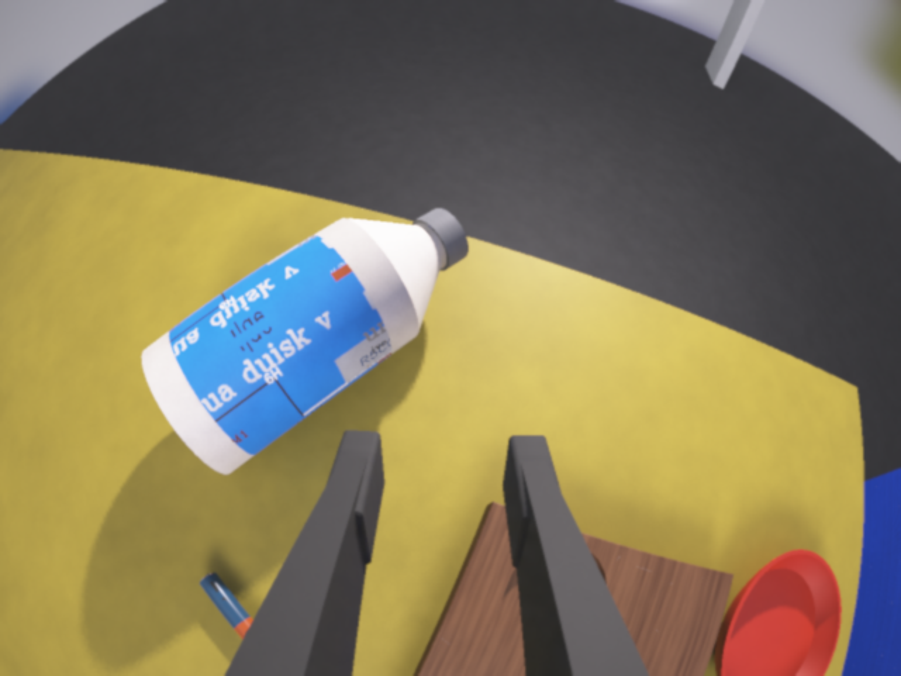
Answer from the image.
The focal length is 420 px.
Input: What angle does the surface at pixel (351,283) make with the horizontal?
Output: Roughly 26 degrees
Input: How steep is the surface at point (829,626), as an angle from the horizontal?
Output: Roughly 65 degrees
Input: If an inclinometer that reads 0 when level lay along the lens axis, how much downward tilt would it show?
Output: Roughly 62 degrees
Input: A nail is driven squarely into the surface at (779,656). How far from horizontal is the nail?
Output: Roughly 90 degrees
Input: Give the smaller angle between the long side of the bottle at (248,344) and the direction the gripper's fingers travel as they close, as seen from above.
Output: Roughly 42 degrees
